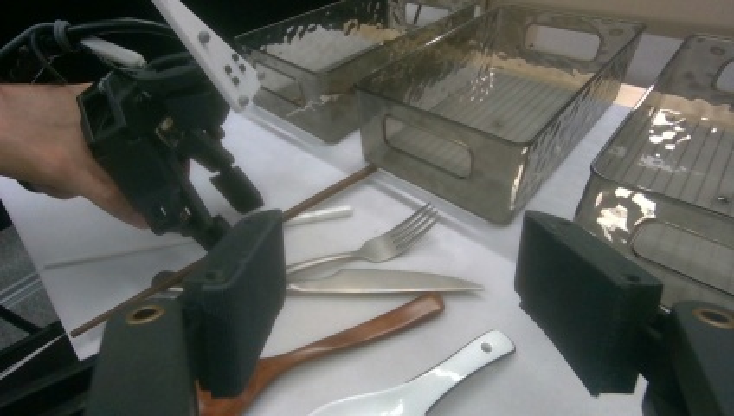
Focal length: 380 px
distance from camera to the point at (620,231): 22 cm
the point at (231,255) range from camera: 7 cm
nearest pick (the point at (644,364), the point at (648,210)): the point at (644,364)
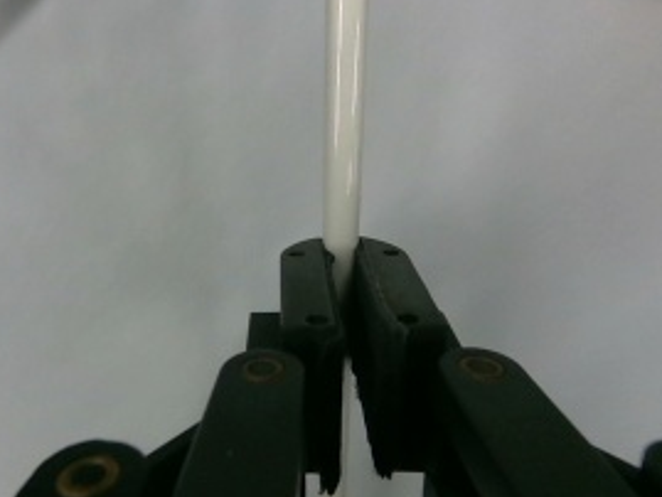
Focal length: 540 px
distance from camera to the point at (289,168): 14 cm
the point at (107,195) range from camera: 14 cm
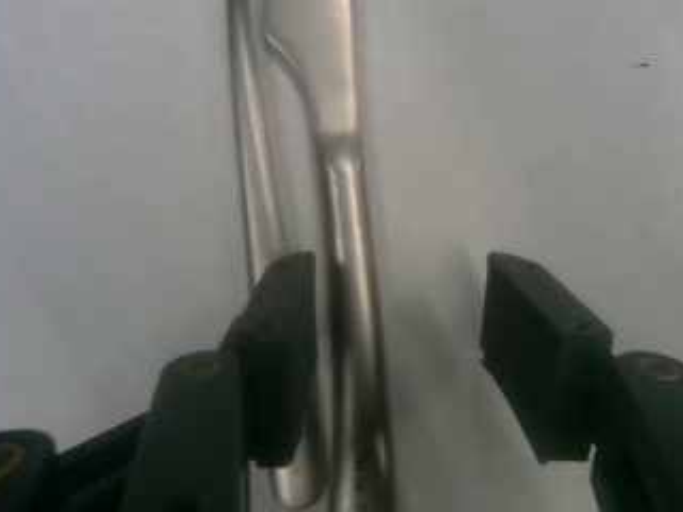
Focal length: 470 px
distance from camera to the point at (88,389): 11 cm
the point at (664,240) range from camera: 11 cm
